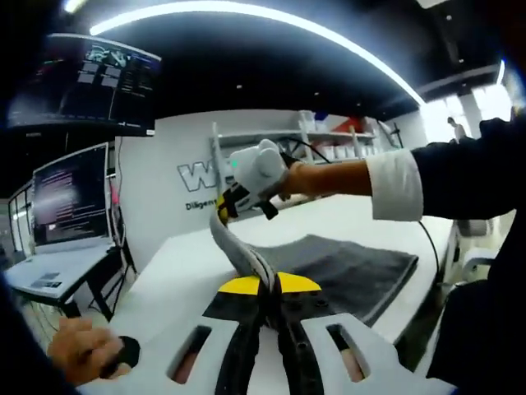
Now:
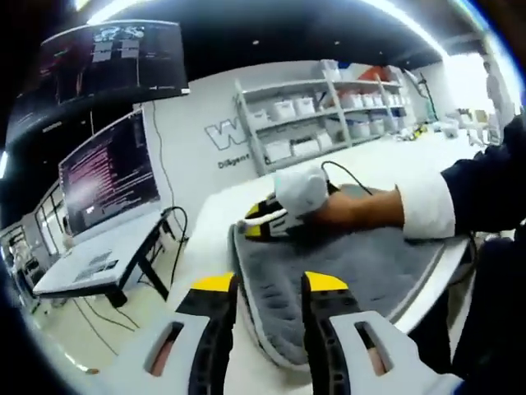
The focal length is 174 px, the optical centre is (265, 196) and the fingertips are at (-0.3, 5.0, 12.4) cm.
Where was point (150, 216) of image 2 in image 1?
[99, 250]
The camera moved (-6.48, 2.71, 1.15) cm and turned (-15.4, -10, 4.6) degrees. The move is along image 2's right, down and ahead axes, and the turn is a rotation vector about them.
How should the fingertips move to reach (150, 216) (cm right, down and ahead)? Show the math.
Match in image 1: (99, 250)
Lens distortion: too large to triangulate
Estimated depth ≈ 28.2 cm
Right of the camera ≈ -22.2 cm
Down from the camera ≈ 3.9 cm
Offset = (right, down, depth) - fingertips = (-22.2, 3.9, 28.2) - (-0.3, 5.0, 12.4) = (-21.9, -1.1, 15.8) cm
Between the fingers? no
